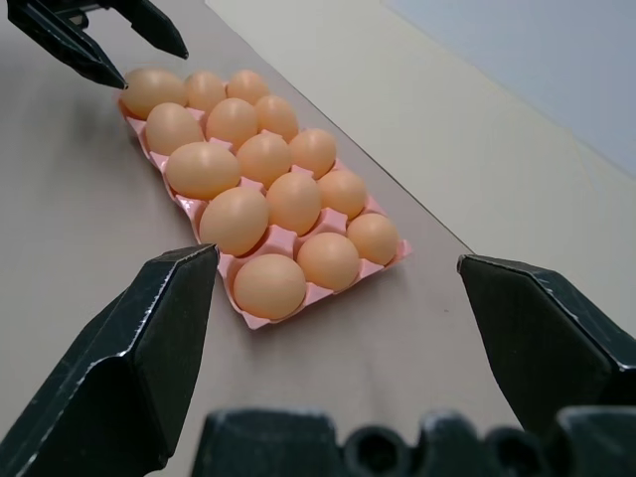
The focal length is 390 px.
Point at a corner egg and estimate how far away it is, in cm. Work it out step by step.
Position in the image: (173, 128)
Edges: (146, 137), (193, 117)
Size in pixels = √((193 - 146)² + (137 - 117)²) = 51 px
Real size ≈ 3.9 cm
Distance from the camera = focal length · real size / size in pixels = 390 · 3.9 / 51 = 29.8 cm
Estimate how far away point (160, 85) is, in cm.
31.5
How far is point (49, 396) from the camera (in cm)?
5.3
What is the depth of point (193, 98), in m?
0.334
